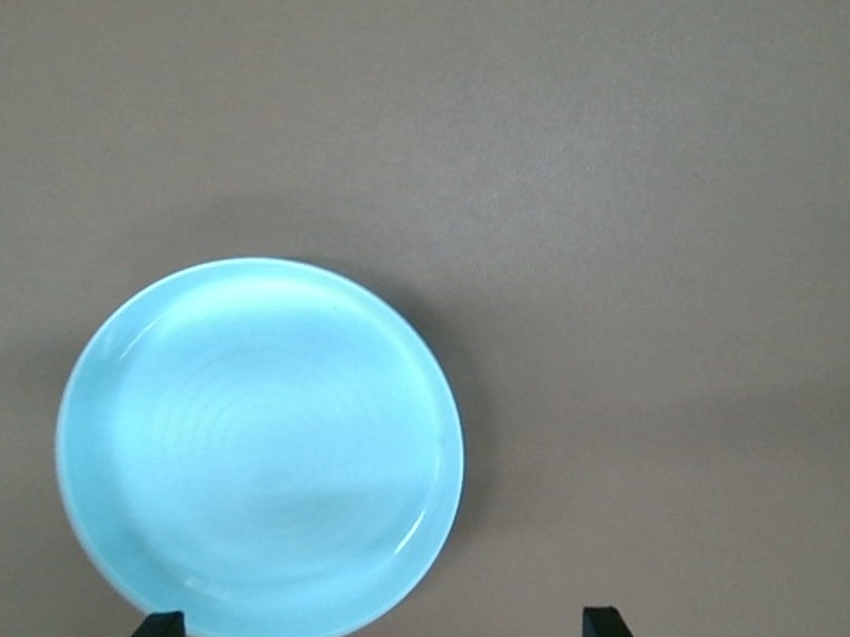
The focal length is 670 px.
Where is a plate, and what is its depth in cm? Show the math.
Pixel: (261, 443)
Edge pixels: (56, 453), (462, 453)
Span in pixels = 462 - 56 = 406 px
True span ≈ 19.0 cm
Depth = focal length * true span / span in pixels = 670 * 19.0 / 406 = 31.4 cm
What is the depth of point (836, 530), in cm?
33.5
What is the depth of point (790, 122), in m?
0.301
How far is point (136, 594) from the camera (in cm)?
32.2
